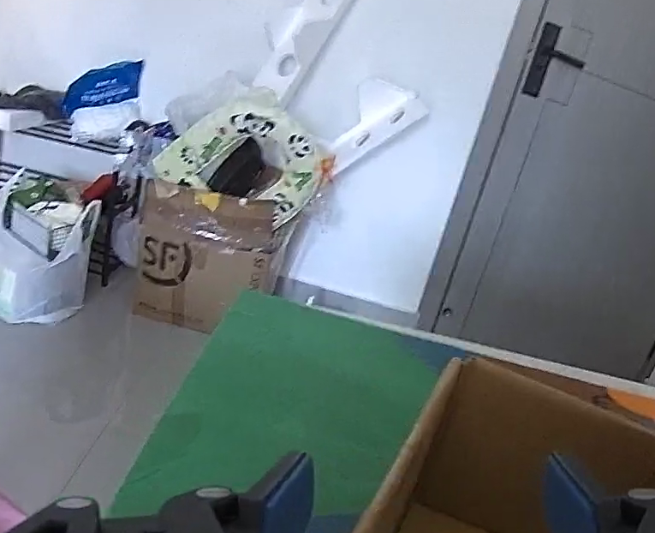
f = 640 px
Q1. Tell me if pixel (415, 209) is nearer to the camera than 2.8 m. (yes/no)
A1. Yes

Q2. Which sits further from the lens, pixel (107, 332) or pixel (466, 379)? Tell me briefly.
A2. Pixel (107, 332), by depth.

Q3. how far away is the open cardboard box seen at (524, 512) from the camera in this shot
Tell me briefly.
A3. It's 0.31 m away.

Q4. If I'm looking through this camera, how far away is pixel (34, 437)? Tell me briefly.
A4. Approximately 1.28 m.

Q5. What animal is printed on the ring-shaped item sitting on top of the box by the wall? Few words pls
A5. Pandas

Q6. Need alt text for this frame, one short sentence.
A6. A gripper over a green surface with an open cardboard box, with clutter along a white wall and a grey door behind.

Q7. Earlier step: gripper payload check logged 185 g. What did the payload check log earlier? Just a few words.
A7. 185 g

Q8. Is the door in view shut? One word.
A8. Yes

